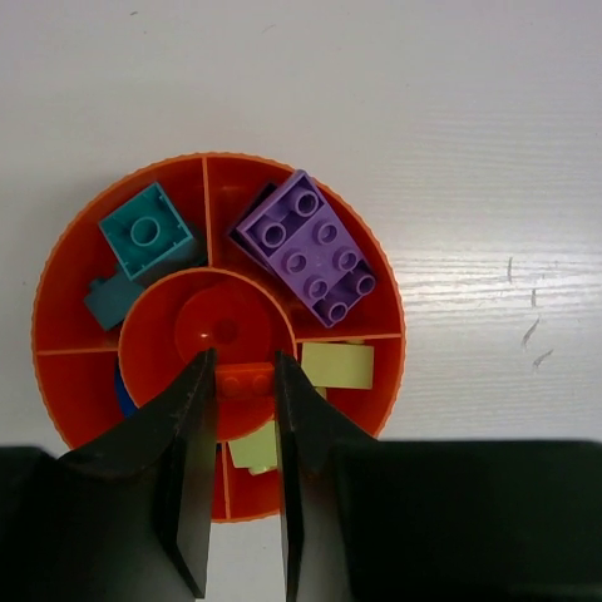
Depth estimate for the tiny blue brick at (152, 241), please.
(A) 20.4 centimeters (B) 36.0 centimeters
A
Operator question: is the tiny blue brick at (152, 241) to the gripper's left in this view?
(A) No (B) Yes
B
